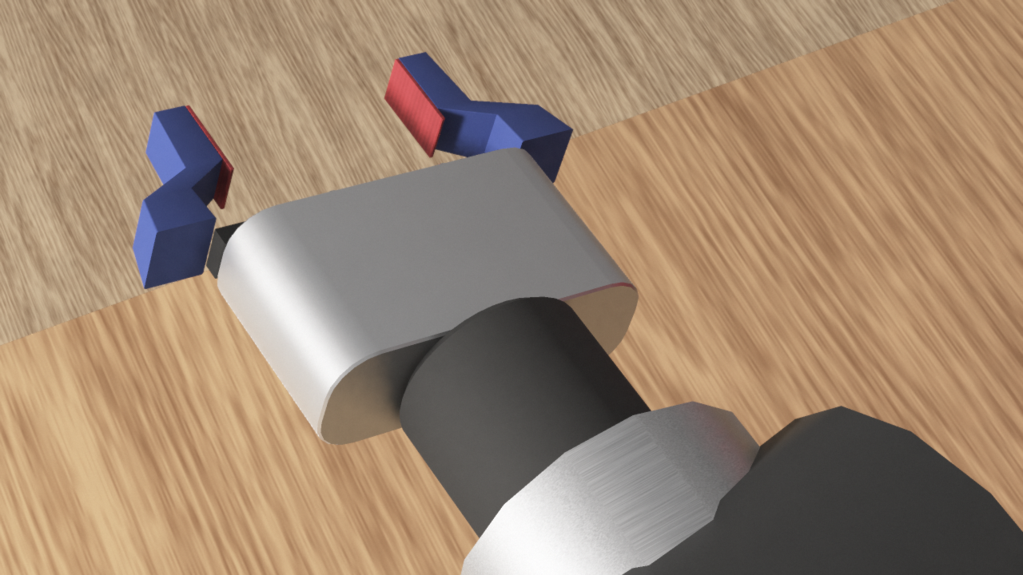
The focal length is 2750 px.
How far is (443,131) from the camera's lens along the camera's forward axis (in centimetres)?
76.2

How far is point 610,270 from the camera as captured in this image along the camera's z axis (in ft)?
2.34

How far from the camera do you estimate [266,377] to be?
117.4 centimetres

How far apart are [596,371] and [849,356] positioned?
497 mm

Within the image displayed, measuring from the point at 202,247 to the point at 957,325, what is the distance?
530 millimetres

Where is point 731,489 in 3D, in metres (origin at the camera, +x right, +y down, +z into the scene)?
(0.051, 0.047, 0.635)

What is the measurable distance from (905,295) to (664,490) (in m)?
0.56

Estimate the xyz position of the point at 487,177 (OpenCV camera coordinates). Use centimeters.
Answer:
(-0.6, -2.9, 72.6)

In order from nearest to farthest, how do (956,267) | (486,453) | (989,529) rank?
(989,529) → (486,453) → (956,267)

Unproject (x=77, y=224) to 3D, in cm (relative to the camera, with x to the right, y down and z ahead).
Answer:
(-37.3, -5.4, 236.0)

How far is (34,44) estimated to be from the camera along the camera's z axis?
251.5cm

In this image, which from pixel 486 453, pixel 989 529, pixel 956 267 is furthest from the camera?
pixel 956 267

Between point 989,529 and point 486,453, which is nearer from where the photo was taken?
point 989,529

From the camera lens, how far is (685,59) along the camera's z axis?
2.43 metres

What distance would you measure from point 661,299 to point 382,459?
143mm

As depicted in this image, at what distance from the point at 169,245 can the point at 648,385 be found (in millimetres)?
482

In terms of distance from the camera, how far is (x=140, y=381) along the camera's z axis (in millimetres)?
1179

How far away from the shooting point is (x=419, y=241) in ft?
2.30

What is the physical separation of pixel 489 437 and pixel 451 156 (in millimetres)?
1721

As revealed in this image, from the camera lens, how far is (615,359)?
1.17m

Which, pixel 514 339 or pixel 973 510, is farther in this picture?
pixel 514 339

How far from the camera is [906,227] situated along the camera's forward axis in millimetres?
1201
